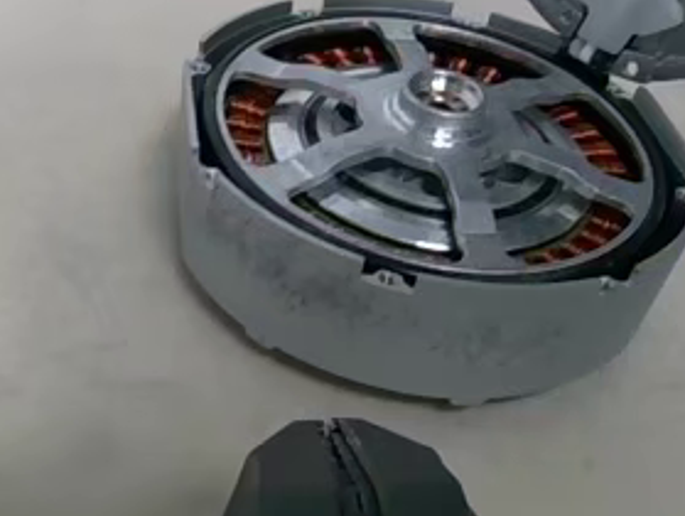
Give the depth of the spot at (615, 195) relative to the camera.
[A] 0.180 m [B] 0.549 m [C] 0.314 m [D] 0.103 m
A
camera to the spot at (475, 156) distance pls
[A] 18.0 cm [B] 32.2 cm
A
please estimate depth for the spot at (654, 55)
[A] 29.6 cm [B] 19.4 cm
B
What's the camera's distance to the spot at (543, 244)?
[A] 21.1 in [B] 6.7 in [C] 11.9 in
B
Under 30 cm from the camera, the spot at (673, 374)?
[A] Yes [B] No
A
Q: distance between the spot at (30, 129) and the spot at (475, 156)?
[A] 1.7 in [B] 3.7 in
B
